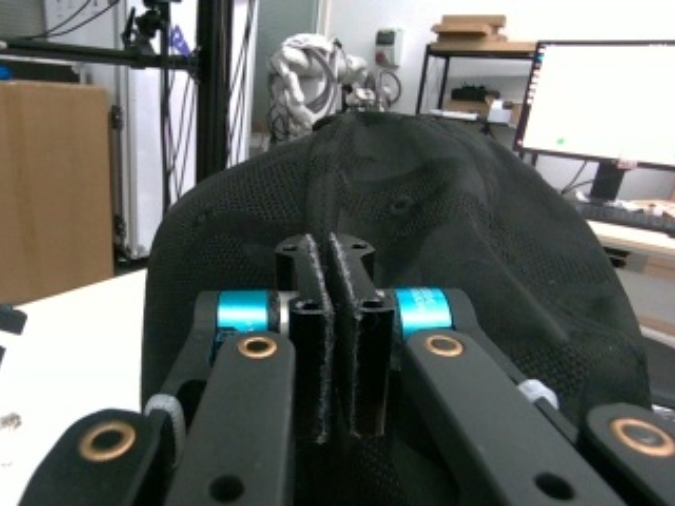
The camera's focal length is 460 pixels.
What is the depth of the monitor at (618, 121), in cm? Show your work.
Physical size: about 49.9 cm
Edge pixels: (618, 41), (618, 192)
Size in the image = 192 - 41 = 151 px
Distance from the camera = focal length * physical size / size in the image = 460 * 49.9 / 151 = 152.0 cm
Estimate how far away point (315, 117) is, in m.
3.079
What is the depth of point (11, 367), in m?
0.514
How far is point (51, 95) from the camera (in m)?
1.835
